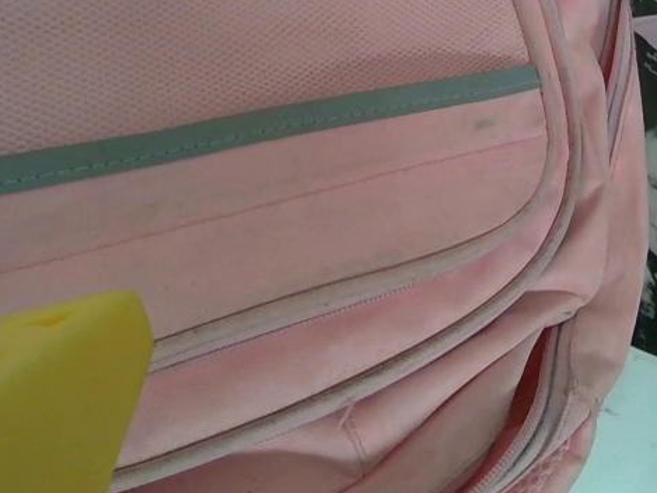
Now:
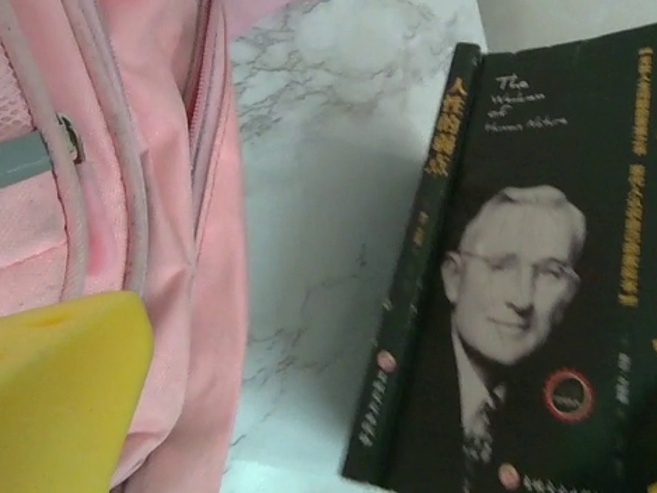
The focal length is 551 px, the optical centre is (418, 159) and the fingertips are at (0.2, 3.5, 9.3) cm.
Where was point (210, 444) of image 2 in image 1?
[620, 319]
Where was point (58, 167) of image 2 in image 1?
[543, 87]
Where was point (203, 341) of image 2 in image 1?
[615, 245]
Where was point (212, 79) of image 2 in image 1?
[621, 54]
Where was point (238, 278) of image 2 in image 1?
[639, 204]
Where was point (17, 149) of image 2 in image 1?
[524, 71]
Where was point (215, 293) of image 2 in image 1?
[623, 212]
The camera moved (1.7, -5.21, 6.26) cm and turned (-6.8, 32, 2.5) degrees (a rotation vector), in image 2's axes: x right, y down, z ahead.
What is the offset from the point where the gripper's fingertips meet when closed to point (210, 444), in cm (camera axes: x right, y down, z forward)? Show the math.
Same point in image 1: (620, 319)
Lens distortion: small
Corrected for the turn = (620, 319) rotated by (6.8, -32, -2.5) degrees = (306, 242)
Shift in y = 242 - 444 = -202 px
Pixels from centre = 242 - 159 = 83 px
Depth = (focal length * move down - pixels from centre * move ahead) / shift = (551 * (-5.21) - 83 * 6.26) / (-202) = (-2870.71 - 519.58) / (-202) = -3390.29 / (-202) = 16.8 cm
Right of the camera = (x - centre x) * depth / focal length = (210 - 418) * 16.8 / 551 = -6.3 cm
Down from the camera = (y - centre y) * depth / focal length = (444 - 159) * 16.8 / 551 = 8.7 cm
From the fingertips = (right, down, depth) - fingertips = (-6.3, 8.7, 16.8) - (0.2, 3.5, 9.3) = (-6.5, 5.2, 7.5) cm
Would the fingertips close on that exact spot? no
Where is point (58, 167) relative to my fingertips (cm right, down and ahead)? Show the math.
Same point in image 1: (543, 87)
Lens distortion: small
Corrected for the turn = (543, 87) rotated by (6.8, -32, -2.5) degrees = (220, 15)
Shift in x = 220 - 58 = 162 px
Pixels from centre = 220 - 418 = -198 px
Depth = (focal length * move right - pixels from centre * move ahead) / shift = (551 * 1.7 - (-198) * 6.26) / 162 = (936.7 - (-1239.48)) / 162 = 2176.18 / 162 = 13.4 cm
Right of the camera = (x - centre x) * depth / focal length = (58 - 418) * 13.4 / 551 = -8.8 cm
Down from the camera = (y - centre y) * depth / focal length = (167 - 159) * 13.4 / 551 = 0.2 cm
From the fingertips = (right, down, depth) - fingertips = (-8.8, 0.2, 13.4) - (0.2, 3.5, 9.3) = (-9.0, -3.3, 4.1) cm
Would the fingertips close on that exact spot? no
